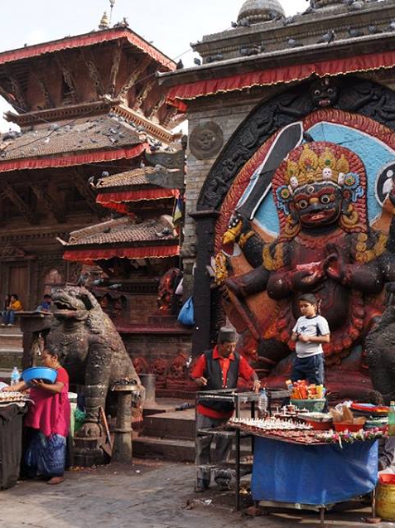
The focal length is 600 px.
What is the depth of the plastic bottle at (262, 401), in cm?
612.9
